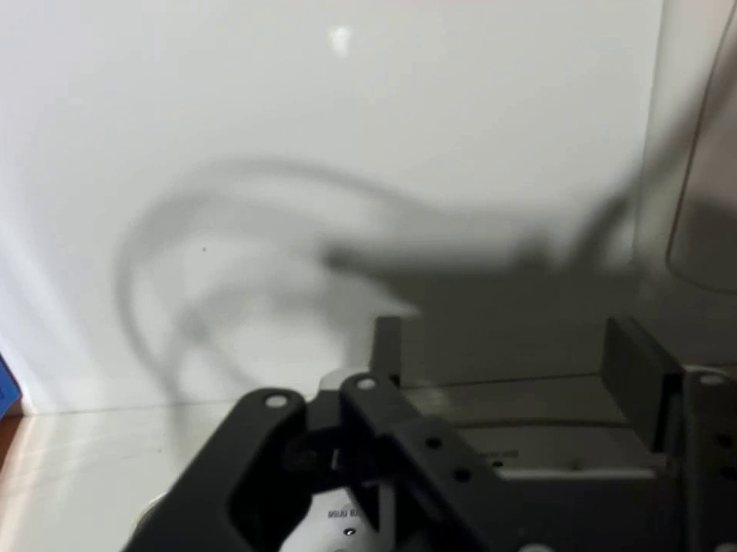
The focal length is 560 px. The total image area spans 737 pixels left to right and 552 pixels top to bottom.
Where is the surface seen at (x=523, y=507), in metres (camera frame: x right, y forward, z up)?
(0.021, 0.076, -0.032)

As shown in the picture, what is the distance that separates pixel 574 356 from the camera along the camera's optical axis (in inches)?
12.98

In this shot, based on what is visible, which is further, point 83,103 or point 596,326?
point 596,326

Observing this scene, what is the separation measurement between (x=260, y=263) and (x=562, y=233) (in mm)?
157

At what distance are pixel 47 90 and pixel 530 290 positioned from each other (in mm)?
248

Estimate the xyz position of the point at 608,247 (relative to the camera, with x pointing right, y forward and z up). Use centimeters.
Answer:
(12.6, 28.9, 1.5)

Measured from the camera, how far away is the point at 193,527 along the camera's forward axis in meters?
0.084

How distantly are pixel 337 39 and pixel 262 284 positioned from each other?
131 mm

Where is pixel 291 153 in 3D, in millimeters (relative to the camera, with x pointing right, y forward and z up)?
(-35, 264, 57)

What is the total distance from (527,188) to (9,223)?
0.833 ft

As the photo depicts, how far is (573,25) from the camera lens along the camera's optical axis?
231mm

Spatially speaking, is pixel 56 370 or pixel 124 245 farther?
pixel 56 370

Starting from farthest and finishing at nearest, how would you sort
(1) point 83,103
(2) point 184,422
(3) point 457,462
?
(2) point 184,422
(1) point 83,103
(3) point 457,462

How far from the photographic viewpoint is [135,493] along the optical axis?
32.3 cm

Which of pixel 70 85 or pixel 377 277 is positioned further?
pixel 377 277

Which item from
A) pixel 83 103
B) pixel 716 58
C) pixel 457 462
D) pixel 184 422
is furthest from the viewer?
pixel 184 422

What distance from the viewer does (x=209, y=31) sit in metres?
0.236

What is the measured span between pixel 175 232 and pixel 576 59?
0.205 meters

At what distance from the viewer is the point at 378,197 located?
0.904 feet

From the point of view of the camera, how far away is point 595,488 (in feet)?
0.298

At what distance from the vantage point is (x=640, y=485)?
0.091m

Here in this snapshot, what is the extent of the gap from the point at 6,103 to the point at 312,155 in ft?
0.433

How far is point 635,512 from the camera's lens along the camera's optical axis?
3.36 inches
